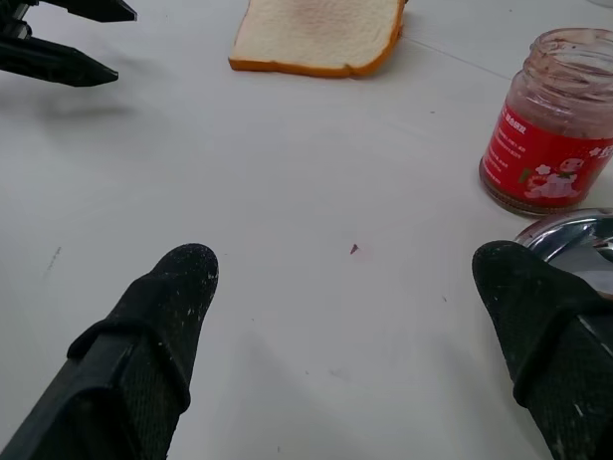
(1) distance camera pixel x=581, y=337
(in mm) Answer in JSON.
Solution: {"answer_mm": 64}
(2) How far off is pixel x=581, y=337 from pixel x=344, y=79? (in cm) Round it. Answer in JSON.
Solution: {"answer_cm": 30}
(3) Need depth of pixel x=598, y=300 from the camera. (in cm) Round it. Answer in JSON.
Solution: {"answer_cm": 7}
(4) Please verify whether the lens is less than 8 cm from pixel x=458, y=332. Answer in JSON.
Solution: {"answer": false}
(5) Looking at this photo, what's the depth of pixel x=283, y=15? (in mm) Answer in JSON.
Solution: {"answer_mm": 346}
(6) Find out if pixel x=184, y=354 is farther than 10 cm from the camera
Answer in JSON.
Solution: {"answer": false}
